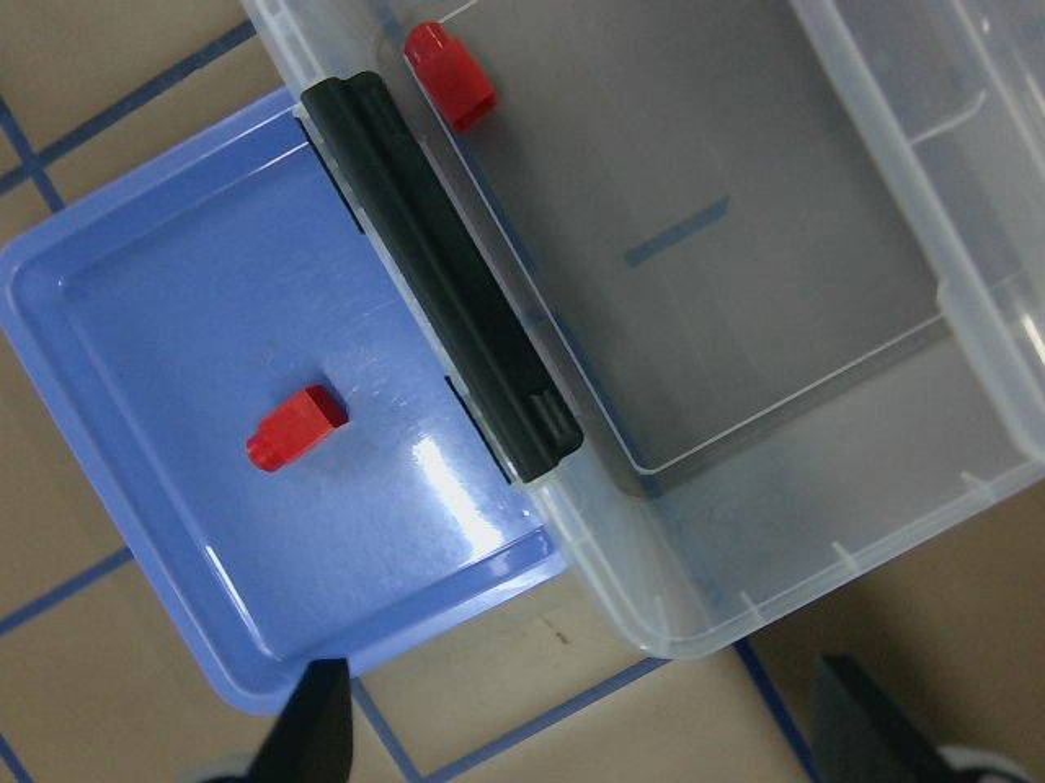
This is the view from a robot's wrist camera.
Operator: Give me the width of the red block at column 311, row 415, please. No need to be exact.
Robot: About 3 cm.
